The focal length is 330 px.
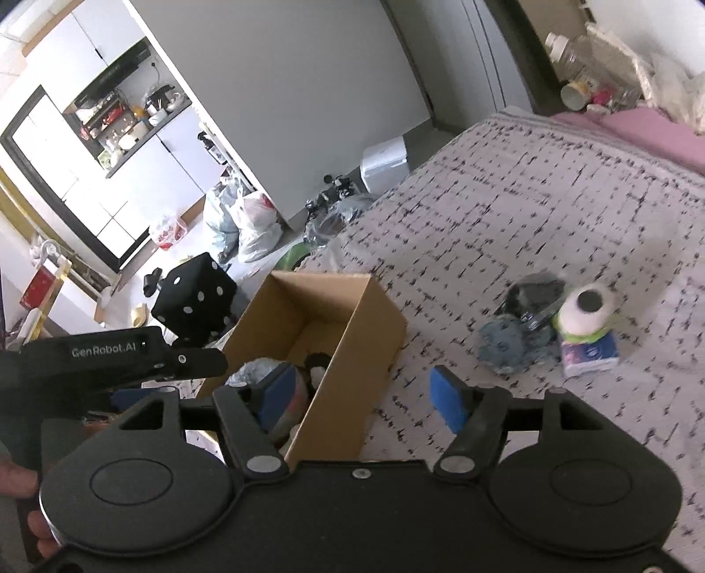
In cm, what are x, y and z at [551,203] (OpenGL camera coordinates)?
(23.8, 10.9, -35.5)

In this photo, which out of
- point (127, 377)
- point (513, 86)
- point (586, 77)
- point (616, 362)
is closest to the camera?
point (127, 377)

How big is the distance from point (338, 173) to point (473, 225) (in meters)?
1.117

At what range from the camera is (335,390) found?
0.250 m

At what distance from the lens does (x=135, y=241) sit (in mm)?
2423

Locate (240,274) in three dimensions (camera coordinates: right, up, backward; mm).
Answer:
(-547, 74, -1420)

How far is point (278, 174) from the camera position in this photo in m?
1.276

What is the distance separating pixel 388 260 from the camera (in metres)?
0.422

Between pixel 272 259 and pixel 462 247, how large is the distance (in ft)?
3.658

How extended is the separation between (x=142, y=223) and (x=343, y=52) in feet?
7.344

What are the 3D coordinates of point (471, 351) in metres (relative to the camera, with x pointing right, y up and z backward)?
(0.106, -0.059, -0.302)

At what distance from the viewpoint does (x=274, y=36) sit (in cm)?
94.7

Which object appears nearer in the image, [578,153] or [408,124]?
[578,153]

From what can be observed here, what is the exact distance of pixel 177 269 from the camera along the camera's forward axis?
124.9cm

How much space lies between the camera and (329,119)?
4.105 feet

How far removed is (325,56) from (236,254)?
1011mm

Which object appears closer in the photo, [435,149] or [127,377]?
[127,377]

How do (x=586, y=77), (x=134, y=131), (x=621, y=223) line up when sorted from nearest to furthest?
(x=621, y=223), (x=586, y=77), (x=134, y=131)

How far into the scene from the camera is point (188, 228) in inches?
82.85

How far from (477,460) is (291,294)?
0.351 metres

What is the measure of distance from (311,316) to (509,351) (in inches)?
9.61

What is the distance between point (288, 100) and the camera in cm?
112.6

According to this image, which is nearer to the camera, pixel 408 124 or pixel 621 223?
pixel 621 223
